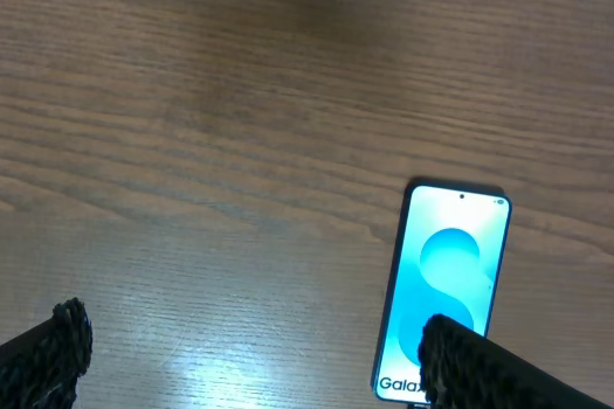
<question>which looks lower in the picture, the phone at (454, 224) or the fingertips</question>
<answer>The fingertips are lower in the picture.</answer>
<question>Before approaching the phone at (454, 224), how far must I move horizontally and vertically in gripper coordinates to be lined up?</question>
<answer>Move the gripper 13.7 centimetres right and 5.5 centimetres down.</answer>
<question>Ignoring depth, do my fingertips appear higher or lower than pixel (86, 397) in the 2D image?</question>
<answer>The fingertips are higher in the 2D image.</answer>
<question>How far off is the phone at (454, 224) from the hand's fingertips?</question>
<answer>Around 21.6 centimetres to the phone at (454, 224).</answer>
